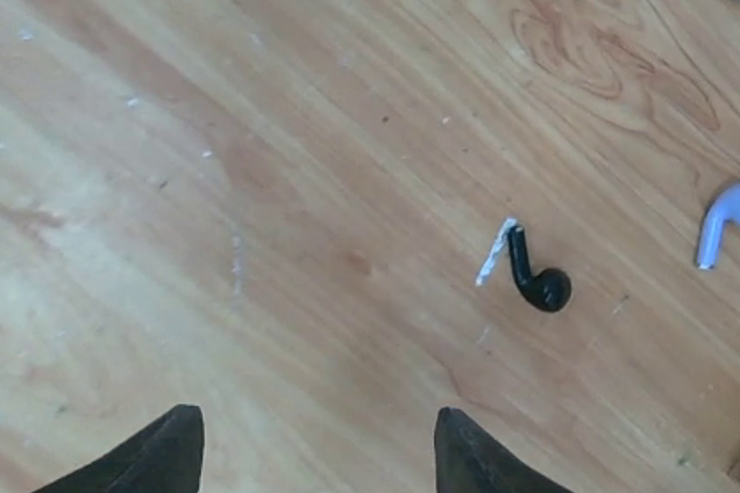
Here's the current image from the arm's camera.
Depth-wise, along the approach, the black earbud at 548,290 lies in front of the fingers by 8 centimetres.
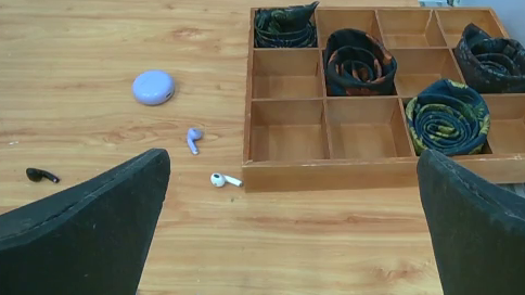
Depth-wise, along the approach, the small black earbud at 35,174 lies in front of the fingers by 15 centimetres.
